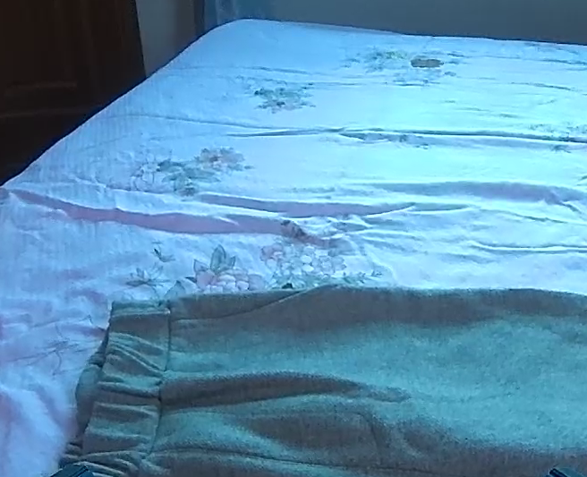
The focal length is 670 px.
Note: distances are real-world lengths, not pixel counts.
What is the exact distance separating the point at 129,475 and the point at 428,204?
0.41m

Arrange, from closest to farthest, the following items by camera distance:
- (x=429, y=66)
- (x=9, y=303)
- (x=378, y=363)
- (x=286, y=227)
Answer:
(x=378, y=363) < (x=9, y=303) < (x=286, y=227) < (x=429, y=66)

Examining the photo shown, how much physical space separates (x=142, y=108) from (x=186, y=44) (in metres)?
1.06

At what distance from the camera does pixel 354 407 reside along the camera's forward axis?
385 millimetres

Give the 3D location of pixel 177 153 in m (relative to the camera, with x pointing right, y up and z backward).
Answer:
(-0.145, 0.108, -0.827)

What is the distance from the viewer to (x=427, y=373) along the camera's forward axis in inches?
17.67

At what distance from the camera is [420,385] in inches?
17.09

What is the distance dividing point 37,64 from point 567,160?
1.88 m

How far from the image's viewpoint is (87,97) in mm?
2112

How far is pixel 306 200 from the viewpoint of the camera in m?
0.70

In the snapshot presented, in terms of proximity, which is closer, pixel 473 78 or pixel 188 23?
pixel 473 78

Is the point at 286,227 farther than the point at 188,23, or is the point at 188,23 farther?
the point at 188,23

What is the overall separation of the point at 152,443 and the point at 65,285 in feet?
0.81

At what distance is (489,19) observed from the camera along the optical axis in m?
1.66

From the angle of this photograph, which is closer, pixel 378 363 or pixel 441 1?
pixel 378 363

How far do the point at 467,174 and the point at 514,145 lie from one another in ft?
0.36

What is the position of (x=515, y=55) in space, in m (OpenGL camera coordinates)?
(0.415, 0.355, -1.188)

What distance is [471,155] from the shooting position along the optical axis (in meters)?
0.77

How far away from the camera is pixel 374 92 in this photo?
1.01 m

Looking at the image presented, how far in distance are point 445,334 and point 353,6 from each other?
1.46 meters

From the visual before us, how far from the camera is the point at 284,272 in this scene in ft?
1.94

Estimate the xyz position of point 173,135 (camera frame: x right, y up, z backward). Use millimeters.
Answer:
(-160, 139, -879)

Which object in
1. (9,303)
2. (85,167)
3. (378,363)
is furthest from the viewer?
(85,167)
